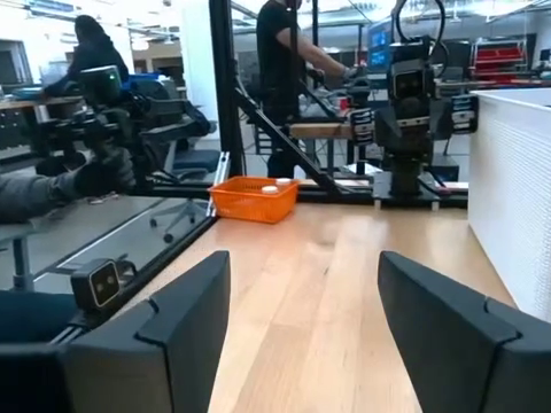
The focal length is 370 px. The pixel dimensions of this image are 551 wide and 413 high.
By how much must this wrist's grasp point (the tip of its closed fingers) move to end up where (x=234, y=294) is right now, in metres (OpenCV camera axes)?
(-0.059, 0.087, 0.337)

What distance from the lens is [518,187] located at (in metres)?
0.391

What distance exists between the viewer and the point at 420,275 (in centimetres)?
8.7

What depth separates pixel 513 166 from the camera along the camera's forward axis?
0.401 meters

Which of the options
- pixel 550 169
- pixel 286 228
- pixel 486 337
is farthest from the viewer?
pixel 286 228

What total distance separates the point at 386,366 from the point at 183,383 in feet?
1.004

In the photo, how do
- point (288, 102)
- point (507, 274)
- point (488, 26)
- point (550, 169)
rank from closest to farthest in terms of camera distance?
point (550, 169) < point (507, 274) < point (288, 102) < point (488, 26)

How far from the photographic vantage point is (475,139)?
1.847ft

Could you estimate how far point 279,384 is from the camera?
0.306 metres

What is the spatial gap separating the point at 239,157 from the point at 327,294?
1.412 ft

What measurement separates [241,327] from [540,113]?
344mm

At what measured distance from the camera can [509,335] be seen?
0.199 feet

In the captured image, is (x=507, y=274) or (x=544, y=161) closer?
(x=544, y=161)

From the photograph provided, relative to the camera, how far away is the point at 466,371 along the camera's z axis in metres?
0.068

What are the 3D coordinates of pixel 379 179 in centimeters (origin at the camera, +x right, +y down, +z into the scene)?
(22.7, -5.9, 81.6)

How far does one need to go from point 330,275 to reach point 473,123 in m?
0.313

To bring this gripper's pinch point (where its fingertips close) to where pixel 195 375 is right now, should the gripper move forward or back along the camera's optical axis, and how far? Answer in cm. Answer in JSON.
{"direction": "back", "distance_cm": 3.6}

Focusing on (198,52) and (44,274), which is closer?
(44,274)

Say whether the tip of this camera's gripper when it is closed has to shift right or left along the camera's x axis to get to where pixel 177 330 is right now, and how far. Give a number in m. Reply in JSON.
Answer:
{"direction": "left", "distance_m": 0.027}

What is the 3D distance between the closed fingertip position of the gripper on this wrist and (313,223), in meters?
0.566

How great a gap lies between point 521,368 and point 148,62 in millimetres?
5377

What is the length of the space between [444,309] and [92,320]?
410mm

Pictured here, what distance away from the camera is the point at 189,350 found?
2.71 inches

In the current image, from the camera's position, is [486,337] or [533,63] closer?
[486,337]

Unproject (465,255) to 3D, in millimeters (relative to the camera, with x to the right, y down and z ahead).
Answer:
(270, 69, 529)

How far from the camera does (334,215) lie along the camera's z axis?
0.706 m

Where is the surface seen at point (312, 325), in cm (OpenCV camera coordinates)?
(3.9, 12.3, 38.7)
